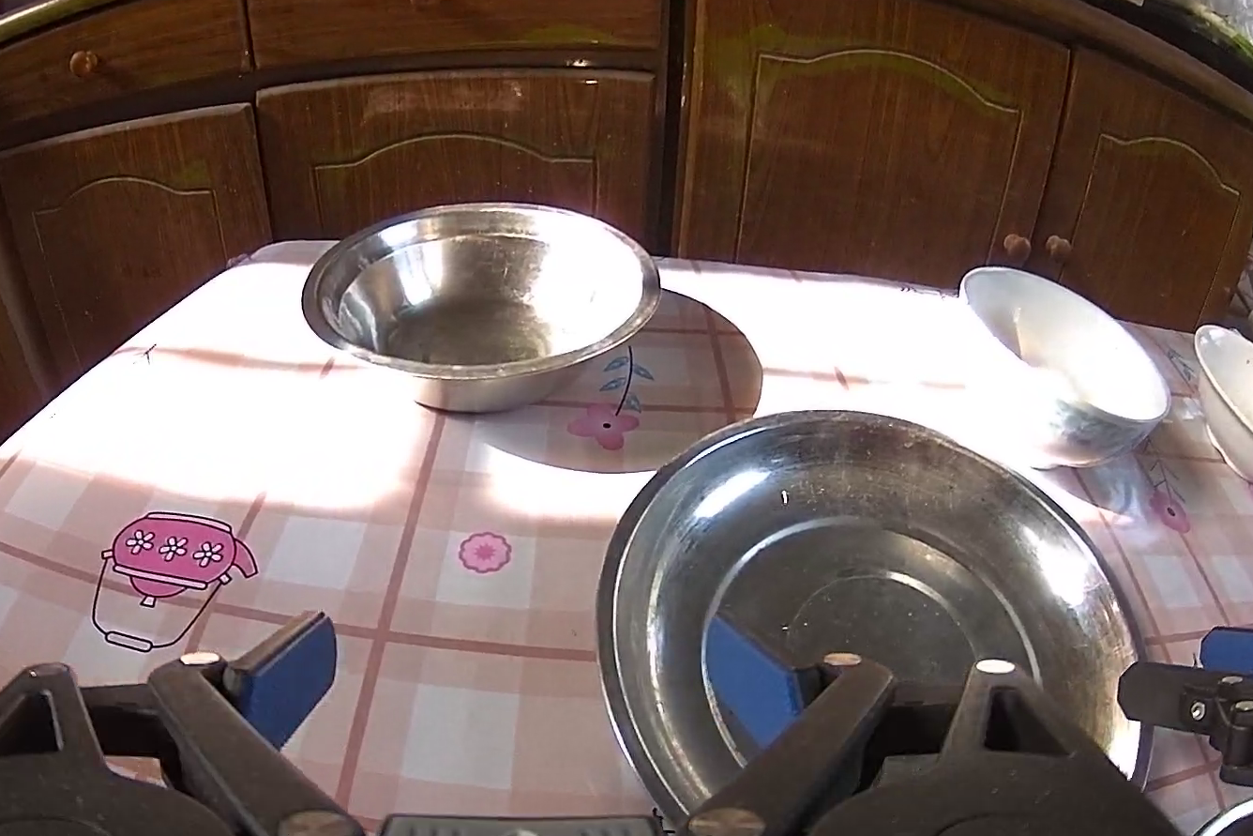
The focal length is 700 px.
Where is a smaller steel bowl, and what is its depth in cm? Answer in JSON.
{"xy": [483, 301], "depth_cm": 36.8}
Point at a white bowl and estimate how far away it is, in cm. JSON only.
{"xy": [1056, 347], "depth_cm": 31.3}
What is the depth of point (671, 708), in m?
0.203
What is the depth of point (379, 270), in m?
0.350
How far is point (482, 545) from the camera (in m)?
0.266
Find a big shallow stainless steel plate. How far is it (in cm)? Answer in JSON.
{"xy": [864, 534], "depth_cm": 25.8}
